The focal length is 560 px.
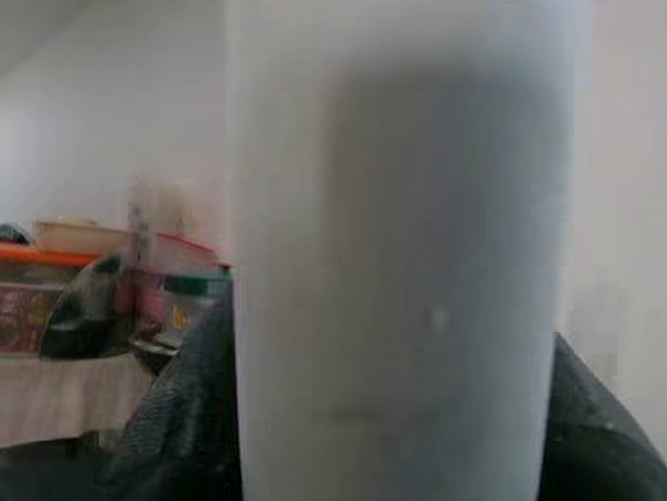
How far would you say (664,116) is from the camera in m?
0.853

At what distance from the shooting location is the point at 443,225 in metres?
0.056

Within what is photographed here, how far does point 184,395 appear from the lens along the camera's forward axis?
0.215 ft

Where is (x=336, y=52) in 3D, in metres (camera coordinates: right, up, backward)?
(0.000, 0.020, -0.055)

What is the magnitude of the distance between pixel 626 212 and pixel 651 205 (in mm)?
35

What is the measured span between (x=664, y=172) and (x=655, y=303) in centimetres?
19.7

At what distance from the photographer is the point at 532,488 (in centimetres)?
6.2

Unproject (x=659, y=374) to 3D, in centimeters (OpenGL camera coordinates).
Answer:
(47.9, -18.2, -83.4)

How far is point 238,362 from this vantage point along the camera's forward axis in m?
0.063

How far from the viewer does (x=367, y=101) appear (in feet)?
0.180

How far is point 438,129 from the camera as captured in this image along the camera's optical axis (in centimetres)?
5.5

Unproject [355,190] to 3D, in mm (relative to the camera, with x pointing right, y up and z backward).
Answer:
(2, 6, -55)

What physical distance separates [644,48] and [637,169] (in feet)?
0.626

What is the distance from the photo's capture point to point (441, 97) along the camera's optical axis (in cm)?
5.4

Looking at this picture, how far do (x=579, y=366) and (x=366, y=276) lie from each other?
0.035 m

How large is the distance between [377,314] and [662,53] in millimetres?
992

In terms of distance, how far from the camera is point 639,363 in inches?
33.64
